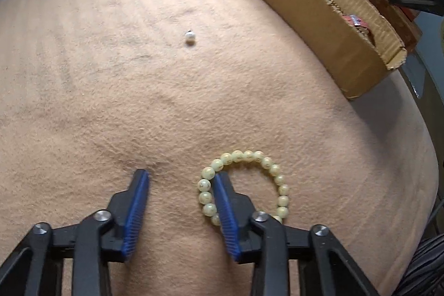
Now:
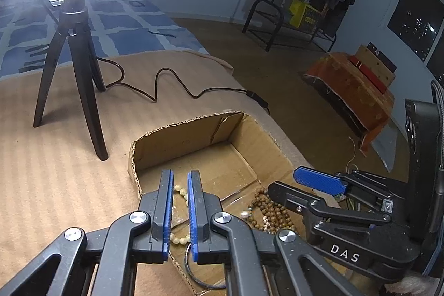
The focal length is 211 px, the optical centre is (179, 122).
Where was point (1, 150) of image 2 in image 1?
out of view
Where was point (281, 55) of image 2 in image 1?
out of view
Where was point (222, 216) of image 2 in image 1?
on the gripper
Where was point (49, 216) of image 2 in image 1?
out of view
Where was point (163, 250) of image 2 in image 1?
on the gripper
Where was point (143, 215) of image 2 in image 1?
on the gripper
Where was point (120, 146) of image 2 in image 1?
out of view
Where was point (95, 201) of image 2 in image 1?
out of view
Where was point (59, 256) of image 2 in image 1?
on the gripper
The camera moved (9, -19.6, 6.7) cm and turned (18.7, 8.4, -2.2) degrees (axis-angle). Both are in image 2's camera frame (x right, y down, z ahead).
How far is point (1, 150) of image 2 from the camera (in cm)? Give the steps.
Match in image 1: out of view, so can't triangulate
Depth by eye ≈ 21.0 cm
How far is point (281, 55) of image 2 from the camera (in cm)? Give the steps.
Match in image 1: out of view, so can't triangulate
Depth by eye ≈ 157.8 cm
